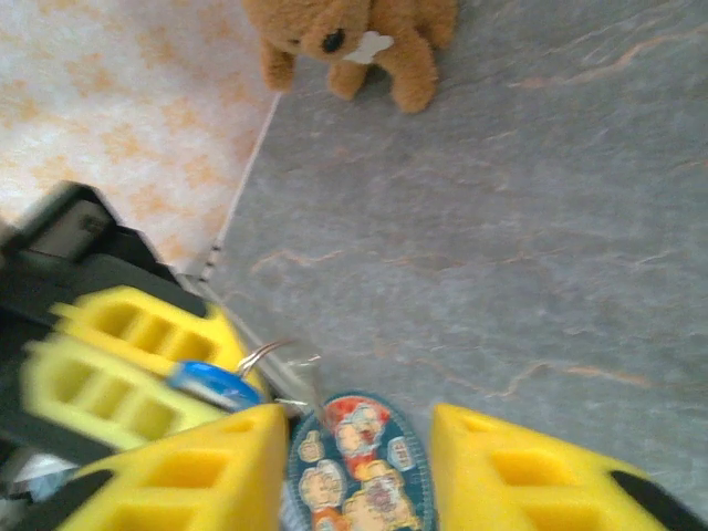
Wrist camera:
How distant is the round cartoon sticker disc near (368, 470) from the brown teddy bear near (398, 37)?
Approximately 43.7 centimetres.

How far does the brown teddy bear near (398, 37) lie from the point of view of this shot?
Approximately 42.5 centimetres.

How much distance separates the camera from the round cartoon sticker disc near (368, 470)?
Approximately 44.0 centimetres.

